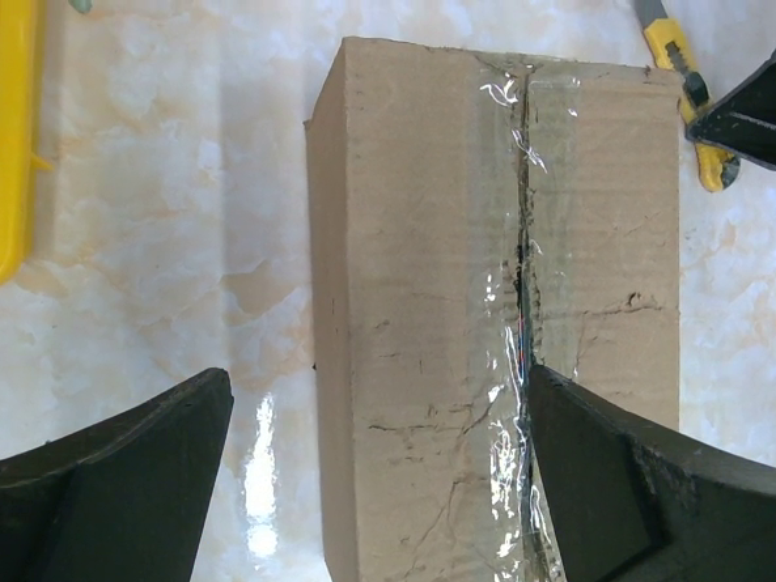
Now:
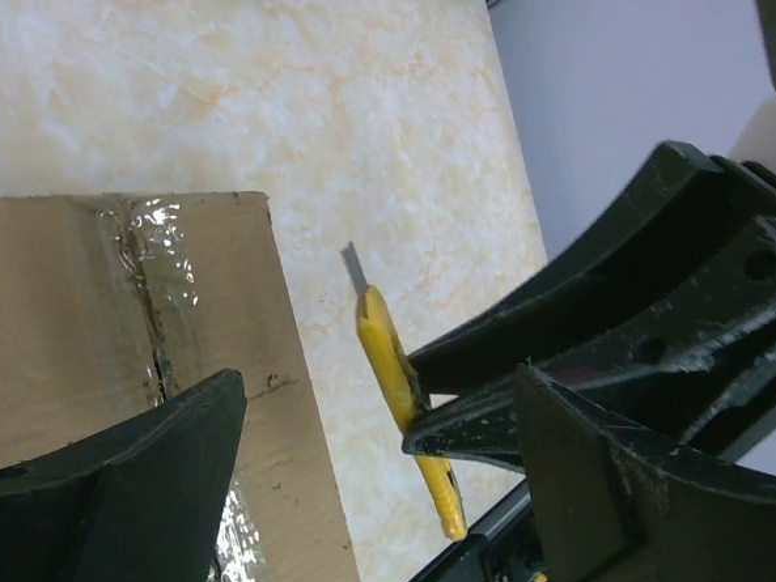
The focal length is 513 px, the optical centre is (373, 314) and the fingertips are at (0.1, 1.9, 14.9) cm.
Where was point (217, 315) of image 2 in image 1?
[592, 209]
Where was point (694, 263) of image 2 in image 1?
out of view
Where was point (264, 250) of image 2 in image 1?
[663, 143]
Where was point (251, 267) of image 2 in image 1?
[643, 161]
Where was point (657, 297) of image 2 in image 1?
out of view
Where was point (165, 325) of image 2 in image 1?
[536, 207]
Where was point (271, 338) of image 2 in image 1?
[645, 249]
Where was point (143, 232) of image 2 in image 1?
[537, 100]
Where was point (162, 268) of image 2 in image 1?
[548, 145]
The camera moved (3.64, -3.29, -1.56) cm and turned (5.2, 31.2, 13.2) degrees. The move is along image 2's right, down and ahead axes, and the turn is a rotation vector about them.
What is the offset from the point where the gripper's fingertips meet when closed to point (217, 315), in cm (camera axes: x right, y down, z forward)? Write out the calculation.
In image 1: (592, 209)
Lens distortion: small
Without the rotation = (592, 209) rotated by (-5.2, -31.2, -13.2) degrees = (279, 250)
Disparity in y = 250 - 315 = -65 px
Pixels from centre = 250 - 314 = -64 px
Depth = (focal length · move down - pixels from centre · move ahead) / disparity = (513 · (-3.29) - (-64) · (-1.56)) / (-65) = (-1687.77 - 99.84) / (-65) = -1787.61 / (-65) = 27.5 cm
Right of the camera = (x - centre x) · depth / focal length = (217 - 373) · 27.5 / 513 = -8.4 cm
Down from the camera = (y - centre y) · depth / focal length = (315 - 314) · 27.5 / 513 = 0.1 cm
Offset = (right, down, depth) - fingertips = (-8.4, 0.1, 27.5) - (0.1, 1.9, 14.9) = (-8.5, -1.8, 12.6) cm
Between the fingers? no
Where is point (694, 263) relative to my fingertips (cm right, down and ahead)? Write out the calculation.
In image 1: out of view, so can't triangulate
Depth ≈ 16.7 cm
Right of the camera ≈ 10.6 cm
Down from the camera ≈ -1.7 cm
Offset = (right, down, depth) - fingertips = (10.6, -1.7, 16.7) - (0.1, 1.9, 14.9) = (10.5, -3.6, 1.8) cm
Between the fingers? no
